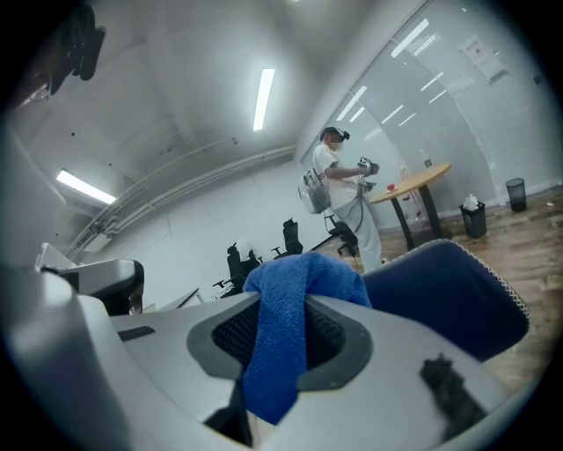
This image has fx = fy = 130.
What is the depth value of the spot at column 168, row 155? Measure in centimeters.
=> 233.4 centimeters
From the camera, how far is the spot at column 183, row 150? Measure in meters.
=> 2.507 meters
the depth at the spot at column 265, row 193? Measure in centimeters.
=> 342.9 centimeters
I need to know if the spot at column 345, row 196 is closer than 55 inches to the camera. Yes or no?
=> yes
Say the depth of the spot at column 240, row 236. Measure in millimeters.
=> 3074 millimeters
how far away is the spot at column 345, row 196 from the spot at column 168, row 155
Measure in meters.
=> 3.829 meters
